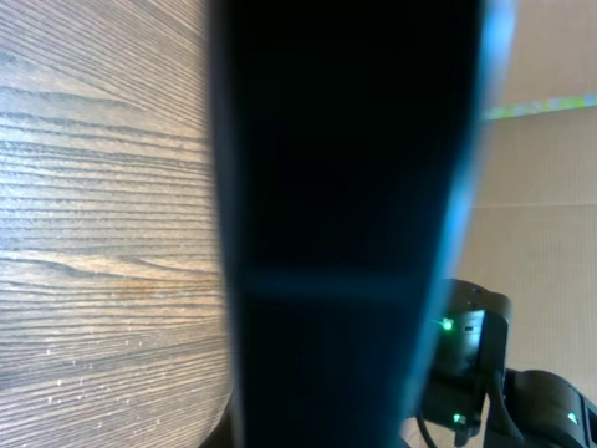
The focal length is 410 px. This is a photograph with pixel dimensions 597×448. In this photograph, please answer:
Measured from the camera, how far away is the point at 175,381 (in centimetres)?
34.5

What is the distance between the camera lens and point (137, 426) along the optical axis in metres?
0.31

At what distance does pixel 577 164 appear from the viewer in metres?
0.92

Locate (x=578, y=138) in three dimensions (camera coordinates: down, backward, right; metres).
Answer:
(-0.193, -0.923, 0.635)

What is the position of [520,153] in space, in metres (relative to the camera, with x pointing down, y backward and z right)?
(-0.169, -0.977, 0.532)

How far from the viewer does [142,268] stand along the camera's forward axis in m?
0.32

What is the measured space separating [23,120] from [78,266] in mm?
101

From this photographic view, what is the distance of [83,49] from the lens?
0.928 ft

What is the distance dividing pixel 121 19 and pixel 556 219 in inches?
37.85

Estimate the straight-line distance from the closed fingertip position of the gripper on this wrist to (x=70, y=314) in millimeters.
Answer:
233

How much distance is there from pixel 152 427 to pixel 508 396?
0.29m

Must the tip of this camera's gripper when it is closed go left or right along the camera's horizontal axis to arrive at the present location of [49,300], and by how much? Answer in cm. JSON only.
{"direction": "left", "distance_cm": 15.9}

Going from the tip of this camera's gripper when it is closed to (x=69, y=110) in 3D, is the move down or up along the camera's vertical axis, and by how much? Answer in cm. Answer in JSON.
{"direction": "up", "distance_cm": 11.2}

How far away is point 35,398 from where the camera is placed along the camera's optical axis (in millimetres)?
248

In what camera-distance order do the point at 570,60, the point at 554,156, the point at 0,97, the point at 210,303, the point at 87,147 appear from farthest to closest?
the point at 554,156 > the point at 570,60 > the point at 210,303 > the point at 87,147 > the point at 0,97

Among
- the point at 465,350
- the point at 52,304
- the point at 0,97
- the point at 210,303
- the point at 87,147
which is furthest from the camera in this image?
the point at 210,303

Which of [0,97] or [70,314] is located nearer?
[0,97]

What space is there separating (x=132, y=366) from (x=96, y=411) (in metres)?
0.04

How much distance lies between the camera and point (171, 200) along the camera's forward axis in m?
0.35

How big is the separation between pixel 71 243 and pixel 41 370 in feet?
0.27

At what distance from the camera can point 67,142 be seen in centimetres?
27.1

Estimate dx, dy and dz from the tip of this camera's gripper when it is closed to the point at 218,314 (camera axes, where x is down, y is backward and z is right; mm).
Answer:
(54, -299, -76)

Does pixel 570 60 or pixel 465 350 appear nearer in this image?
pixel 465 350

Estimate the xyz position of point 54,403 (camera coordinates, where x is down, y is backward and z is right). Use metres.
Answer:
(0.118, -0.258, -0.160)

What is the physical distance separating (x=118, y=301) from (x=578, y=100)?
101.8cm

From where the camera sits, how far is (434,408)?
33.3 cm

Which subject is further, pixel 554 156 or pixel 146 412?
pixel 554 156
